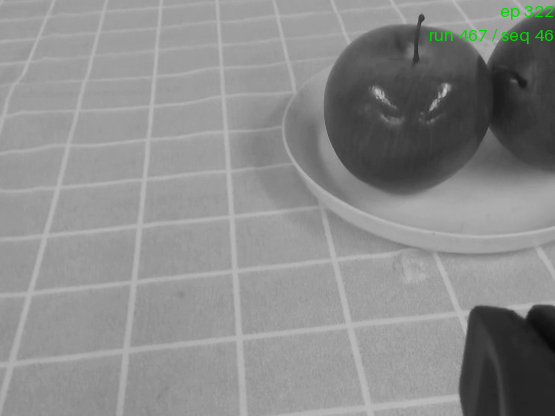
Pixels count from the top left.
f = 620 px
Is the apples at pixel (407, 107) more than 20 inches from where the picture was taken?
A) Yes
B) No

B) No

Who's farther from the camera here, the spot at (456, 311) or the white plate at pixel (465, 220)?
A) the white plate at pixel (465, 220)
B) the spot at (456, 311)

A) the white plate at pixel (465, 220)

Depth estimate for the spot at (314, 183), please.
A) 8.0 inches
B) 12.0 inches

B) 12.0 inches

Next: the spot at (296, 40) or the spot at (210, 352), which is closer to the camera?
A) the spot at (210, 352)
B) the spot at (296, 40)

A) the spot at (210, 352)

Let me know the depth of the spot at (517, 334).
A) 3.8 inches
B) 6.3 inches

A) 3.8 inches

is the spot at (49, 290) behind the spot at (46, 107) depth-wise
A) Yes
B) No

B) No

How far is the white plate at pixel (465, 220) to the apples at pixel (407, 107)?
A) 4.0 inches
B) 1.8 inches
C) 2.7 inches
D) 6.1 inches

C) 2.7 inches

